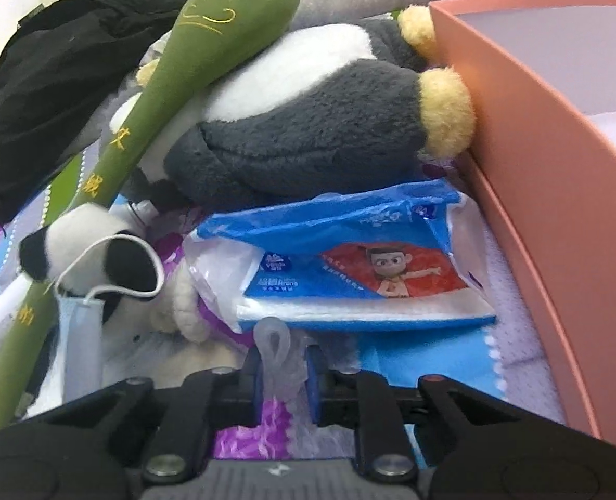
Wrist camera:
(1) How far apart are point (x=537, y=303) and the orange box at pixel (x=586, y=210) in real space, point to point? (in millimeters) Leave out the unit.
Solution: 72
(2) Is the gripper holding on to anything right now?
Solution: Yes, it has a small translucent, whitish looped object between its jaws.
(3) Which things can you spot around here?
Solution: Plush toys, a blue and white packet, a face mask, a green stick-like item, a pinkish-orange box, black fabric and a gripper.
(4) What's the distance to point (x=461, y=139) from the camera position? (in millimeters) Leave out the unit.
Solution: 195
(5) How much distance separates the camera from point (x=537, y=303)? (in millimeters) Leave out the unit.
Solution: 167
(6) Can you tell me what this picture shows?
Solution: A black gripper reaches over a cluttered, fabric-covered surface with plush toys, a blue and white packet and a pinkish-orange box.
(7) In terms of distance from the camera, does the blue tissue pack at pixel (x=353, y=274) exceed the orange box at pixel (x=586, y=210)? Reply YES or NO.
Solution: YES
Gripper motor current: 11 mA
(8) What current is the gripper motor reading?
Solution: The gripper motor current reads 11 mA.
